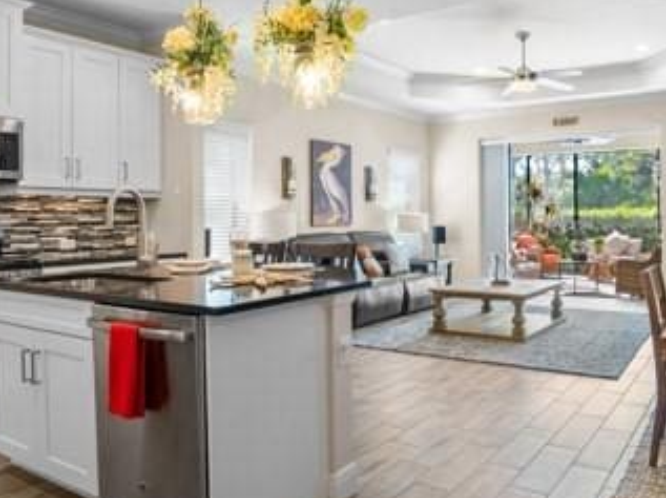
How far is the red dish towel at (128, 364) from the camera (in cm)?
219.5
